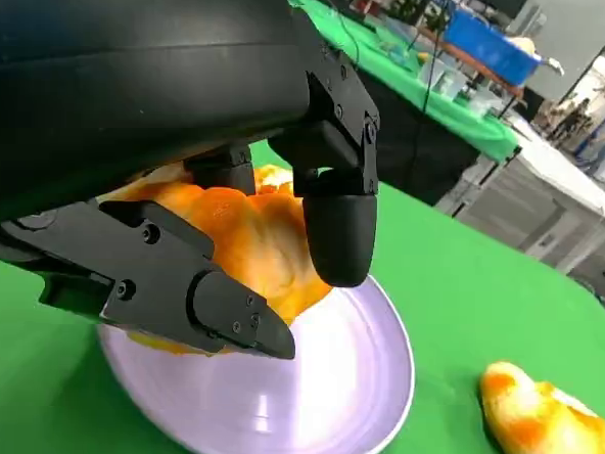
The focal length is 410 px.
How far back from the lens is the lavender plate seen at (322, 391)?

Around 0.237 metres.

How far back from the lens is the point at (388, 144)?

Around 0.974 metres.

How far back from the lens is the point at (348, 19)?

Around 1.033 metres.

How far back from the lens is the point at (434, 219)?

Around 0.547 metres.

How far back from the lens is the point at (360, 170)?

Around 0.140 metres.

How far back from the lens is the point at (552, 20)?

Around 1.277 metres.

